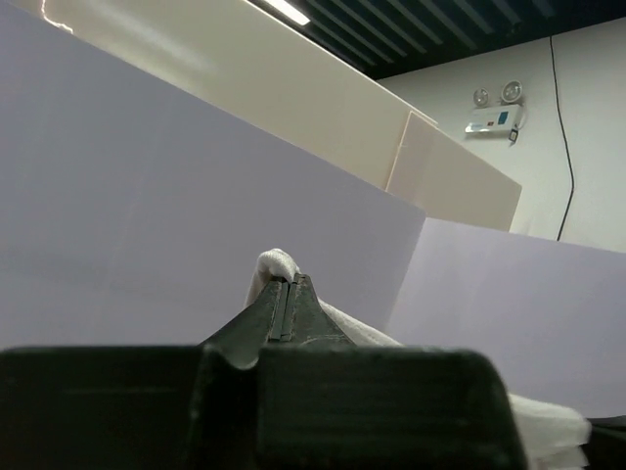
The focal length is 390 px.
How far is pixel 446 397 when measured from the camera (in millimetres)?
32

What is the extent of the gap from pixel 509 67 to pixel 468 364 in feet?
12.735

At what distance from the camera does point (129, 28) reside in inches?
27.71

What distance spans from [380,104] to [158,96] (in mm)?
564

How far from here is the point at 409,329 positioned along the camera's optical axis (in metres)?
1.071

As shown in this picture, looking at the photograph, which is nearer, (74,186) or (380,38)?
(74,186)

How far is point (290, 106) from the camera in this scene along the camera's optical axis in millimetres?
886

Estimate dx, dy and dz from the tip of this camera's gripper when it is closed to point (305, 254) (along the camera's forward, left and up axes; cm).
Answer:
(76.1, -0.5, -1.9)

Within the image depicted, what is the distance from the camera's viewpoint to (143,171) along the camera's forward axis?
2.272 ft

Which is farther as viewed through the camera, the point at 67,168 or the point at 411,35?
the point at 411,35

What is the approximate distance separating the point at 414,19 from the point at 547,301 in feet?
11.113

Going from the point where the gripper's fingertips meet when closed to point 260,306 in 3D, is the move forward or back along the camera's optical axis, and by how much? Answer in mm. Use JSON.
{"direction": "back", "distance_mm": 44}

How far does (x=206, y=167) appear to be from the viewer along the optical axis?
74.6cm

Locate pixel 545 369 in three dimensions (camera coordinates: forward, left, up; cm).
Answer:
(77.8, -49.1, -26.7)

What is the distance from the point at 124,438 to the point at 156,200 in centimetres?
74.2

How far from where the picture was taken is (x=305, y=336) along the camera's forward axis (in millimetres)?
84

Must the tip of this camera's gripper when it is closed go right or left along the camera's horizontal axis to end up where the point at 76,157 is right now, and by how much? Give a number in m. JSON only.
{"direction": "left", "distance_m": 0.378}

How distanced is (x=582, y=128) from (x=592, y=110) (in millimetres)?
138

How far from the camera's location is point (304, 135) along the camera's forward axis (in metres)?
0.921

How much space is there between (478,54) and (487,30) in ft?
0.872

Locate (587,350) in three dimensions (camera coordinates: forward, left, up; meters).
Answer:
(0.729, -0.541, -0.213)

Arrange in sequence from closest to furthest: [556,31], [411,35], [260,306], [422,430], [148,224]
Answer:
[422,430], [260,306], [148,224], [556,31], [411,35]

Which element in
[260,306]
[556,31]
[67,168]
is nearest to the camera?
[260,306]

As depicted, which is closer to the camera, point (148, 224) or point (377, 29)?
point (148, 224)

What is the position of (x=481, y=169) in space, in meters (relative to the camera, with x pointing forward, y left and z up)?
(1.259, -0.580, 0.227)

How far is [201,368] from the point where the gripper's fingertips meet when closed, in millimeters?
110

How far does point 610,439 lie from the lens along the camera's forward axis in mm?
375
